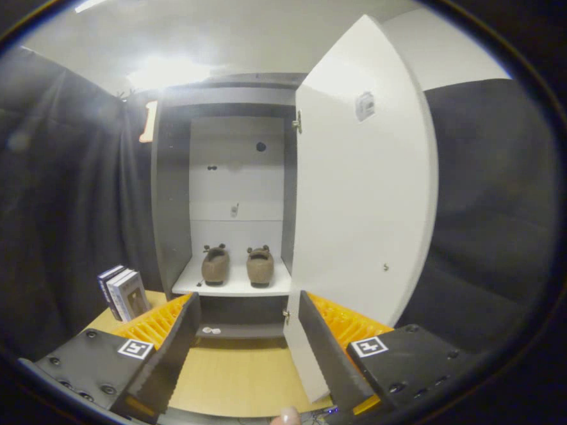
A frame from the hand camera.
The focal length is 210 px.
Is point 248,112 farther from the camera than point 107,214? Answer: no
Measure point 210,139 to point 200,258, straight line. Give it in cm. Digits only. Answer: 50.2
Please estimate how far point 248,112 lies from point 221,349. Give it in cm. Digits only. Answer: 91.9
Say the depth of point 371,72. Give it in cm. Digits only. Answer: 18.4
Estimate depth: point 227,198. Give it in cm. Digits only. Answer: 73.1
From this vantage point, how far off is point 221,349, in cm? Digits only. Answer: 55.2
